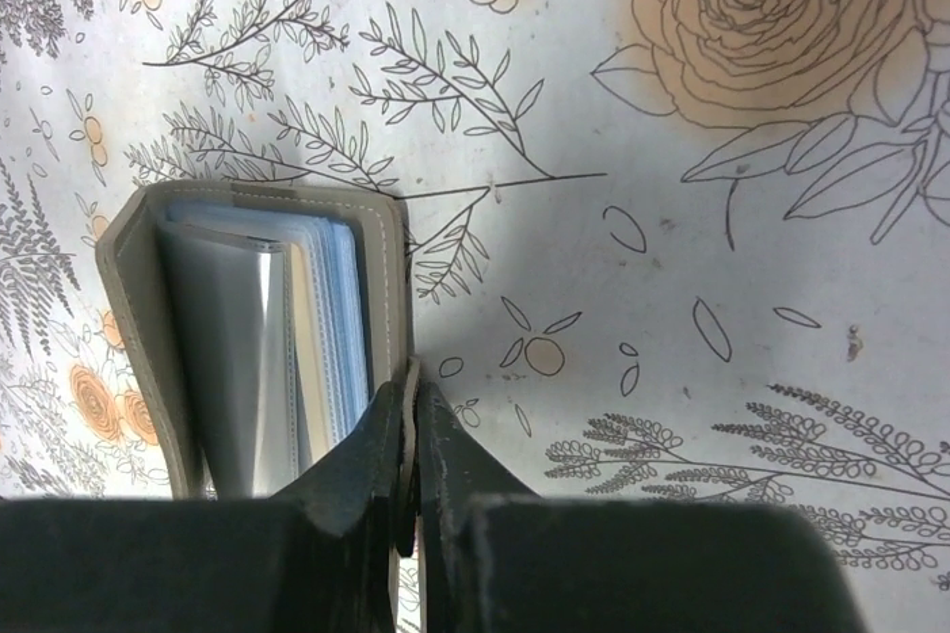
Is the card holder at (130, 266) positioned to the left or right of the gripper in this frame? Format: JSON
Answer: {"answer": "left"}
How far does the arm still need to advance before the fingertips are even with the card holder at (130, 266)? [centimeters] Format: JSON
Answer: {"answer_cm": 3.5}
